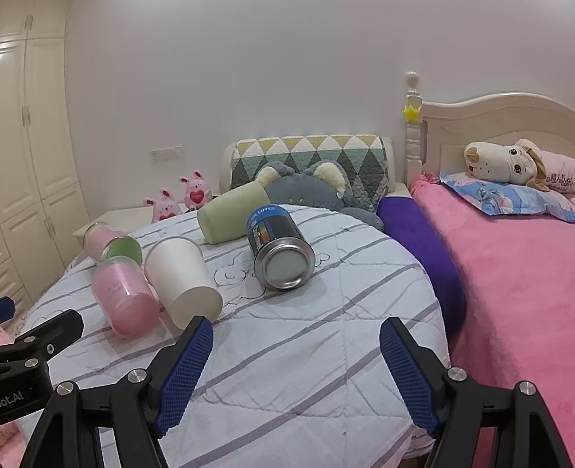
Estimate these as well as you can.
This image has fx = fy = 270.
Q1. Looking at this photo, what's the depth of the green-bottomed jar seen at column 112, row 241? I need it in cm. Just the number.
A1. 30.8

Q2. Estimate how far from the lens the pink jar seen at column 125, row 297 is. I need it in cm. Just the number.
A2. 21.6

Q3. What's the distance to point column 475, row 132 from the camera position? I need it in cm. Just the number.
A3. 98.9

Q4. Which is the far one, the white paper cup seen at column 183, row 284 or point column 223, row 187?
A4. point column 223, row 187

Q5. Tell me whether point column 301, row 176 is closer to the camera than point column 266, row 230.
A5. no

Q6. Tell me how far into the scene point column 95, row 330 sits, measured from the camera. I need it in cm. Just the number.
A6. 23.7

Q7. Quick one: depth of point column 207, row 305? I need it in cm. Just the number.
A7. 23.9

